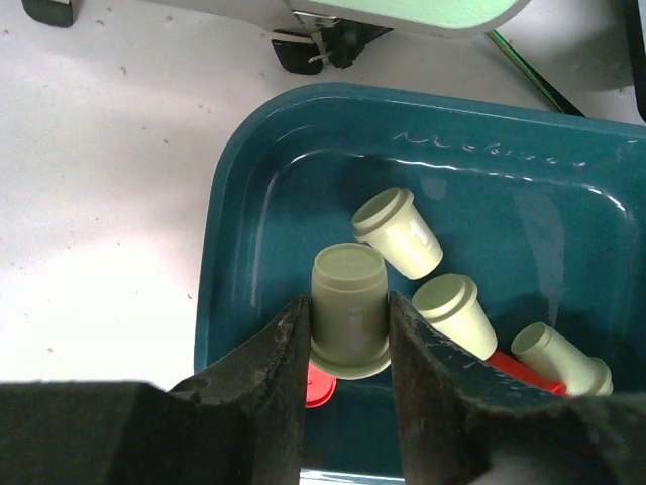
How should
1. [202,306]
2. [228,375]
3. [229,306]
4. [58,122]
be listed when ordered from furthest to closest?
[58,122]
[229,306]
[202,306]
[228,375]

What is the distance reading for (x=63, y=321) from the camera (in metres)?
0.221

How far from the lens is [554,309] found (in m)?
0.229

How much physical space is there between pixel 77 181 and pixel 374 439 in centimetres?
20.7

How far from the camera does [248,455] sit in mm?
63

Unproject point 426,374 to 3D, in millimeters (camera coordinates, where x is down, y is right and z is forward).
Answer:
(28, 22, 86)

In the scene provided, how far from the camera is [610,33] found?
0.221 meters

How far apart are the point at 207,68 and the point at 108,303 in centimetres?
14.2

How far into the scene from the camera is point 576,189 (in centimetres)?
22.3

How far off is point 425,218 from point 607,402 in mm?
192

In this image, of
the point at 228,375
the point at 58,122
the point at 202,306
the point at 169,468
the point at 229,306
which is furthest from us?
the point at 58,122

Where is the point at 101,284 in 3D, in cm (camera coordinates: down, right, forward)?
(2.3, -12.5, 22.0)

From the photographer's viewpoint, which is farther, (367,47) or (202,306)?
(367,47)

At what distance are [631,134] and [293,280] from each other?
0.168 m

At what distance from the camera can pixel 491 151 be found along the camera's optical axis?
198mm

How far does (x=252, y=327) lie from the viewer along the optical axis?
0.707 ft

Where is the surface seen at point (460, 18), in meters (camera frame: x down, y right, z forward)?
(-0.095, 0.058, 0.165)

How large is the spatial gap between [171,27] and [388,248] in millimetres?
165

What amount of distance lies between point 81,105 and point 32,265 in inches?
3.63

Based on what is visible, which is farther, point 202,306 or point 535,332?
point 535,332

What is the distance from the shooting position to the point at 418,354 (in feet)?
0.307

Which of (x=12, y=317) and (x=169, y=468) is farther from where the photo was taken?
(x=12, y=317)

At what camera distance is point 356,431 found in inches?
7.65
